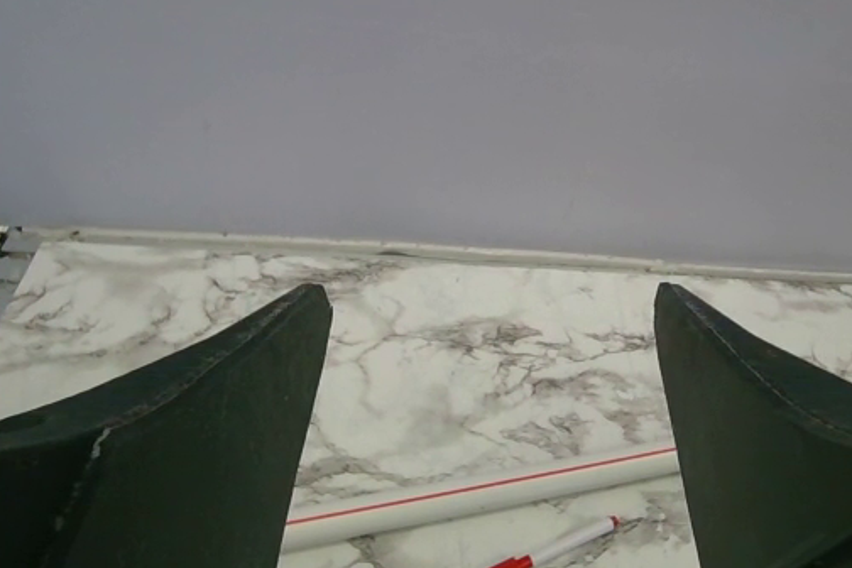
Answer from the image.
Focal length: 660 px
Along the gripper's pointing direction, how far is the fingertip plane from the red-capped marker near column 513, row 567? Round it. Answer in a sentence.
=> The along-axis distance from the fingertips to the red-capped marker near column 513, row 567 works out to 0.02 m.
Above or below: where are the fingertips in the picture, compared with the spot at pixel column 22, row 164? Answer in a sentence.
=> In the picture, the fingertips are below the spot at pixel column 22, row 164.
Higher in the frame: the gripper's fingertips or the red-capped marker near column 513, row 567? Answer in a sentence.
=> In the frame, the gripper's fingertips appear higher than the red-capped marker near column 513, row 567.
